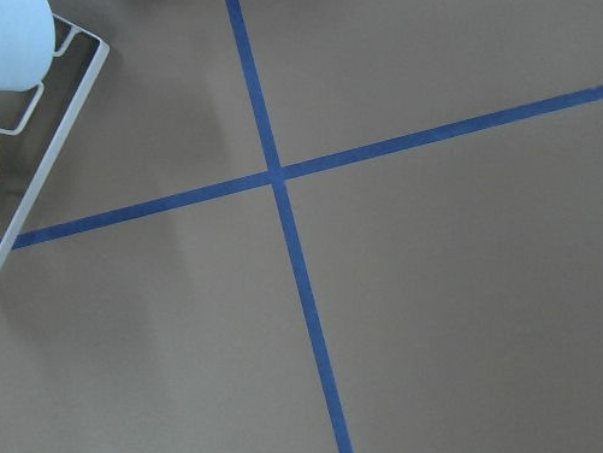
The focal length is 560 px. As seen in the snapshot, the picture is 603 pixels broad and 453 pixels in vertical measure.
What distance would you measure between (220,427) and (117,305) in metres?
0.12

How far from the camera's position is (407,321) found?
407 mm

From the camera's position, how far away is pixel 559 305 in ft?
1.31

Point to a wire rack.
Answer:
(29, 205)

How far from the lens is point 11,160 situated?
42.2cm

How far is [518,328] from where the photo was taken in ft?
1.32

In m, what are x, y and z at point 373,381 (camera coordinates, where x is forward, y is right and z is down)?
(0.408, 0.052, 0.111)

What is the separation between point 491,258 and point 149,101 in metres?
0.28

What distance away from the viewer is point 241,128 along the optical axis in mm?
413

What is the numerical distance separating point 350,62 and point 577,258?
21.4 centimetres

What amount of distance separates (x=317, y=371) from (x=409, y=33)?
0.26 metres

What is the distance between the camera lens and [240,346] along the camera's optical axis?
16.30 inches

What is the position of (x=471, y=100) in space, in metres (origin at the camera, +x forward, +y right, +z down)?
(0.403, 0.122, -0.091)

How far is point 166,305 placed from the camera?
0.42 metres

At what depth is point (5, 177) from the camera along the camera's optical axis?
0.42 metres
